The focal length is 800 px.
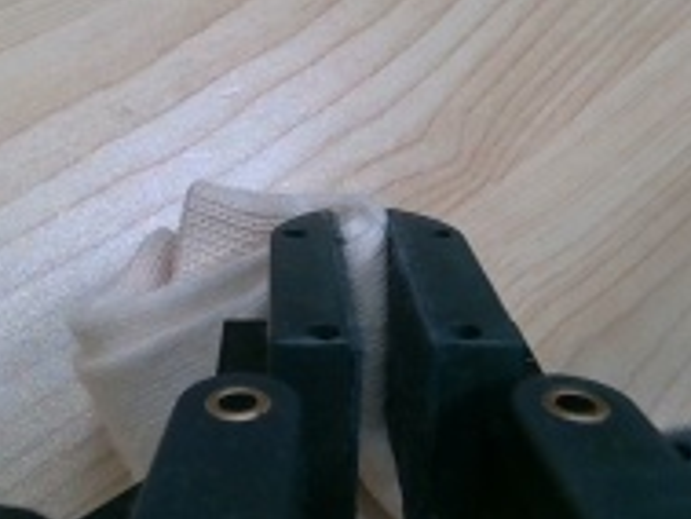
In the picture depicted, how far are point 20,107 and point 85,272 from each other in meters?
0.04

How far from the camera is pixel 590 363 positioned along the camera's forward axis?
0.17m

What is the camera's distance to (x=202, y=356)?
0.09 meters

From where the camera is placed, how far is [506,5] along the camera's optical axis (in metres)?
0.21

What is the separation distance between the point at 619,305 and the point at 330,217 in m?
0.09

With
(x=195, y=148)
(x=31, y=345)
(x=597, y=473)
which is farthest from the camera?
(x=195, y=148)

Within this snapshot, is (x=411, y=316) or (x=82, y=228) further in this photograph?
(x=82, y=228)

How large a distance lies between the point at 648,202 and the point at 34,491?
0.15 metres

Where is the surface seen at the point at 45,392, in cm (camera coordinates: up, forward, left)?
(-2.2, 12.8, 5.0)

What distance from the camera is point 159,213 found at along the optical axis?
15.1 cm

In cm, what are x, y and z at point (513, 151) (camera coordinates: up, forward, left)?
(2.5, 18.8, -3.9)

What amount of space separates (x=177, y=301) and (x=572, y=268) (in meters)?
0.11

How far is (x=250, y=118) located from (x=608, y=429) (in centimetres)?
11.6

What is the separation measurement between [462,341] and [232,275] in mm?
32

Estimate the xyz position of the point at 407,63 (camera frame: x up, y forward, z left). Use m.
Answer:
(0.047, 0.191, -0.015)

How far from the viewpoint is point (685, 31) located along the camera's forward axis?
23.2 cm

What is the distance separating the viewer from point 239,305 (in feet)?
0.31

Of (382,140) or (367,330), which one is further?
(382,140)

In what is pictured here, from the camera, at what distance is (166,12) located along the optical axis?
0.18 meters

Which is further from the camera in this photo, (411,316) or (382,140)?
(382,140)

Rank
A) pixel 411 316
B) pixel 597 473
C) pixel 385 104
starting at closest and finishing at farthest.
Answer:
pixel 597 473 → pixel 411 316 → pixel 385 104

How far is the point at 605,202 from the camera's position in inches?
7.43

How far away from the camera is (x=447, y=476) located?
0.265 ft
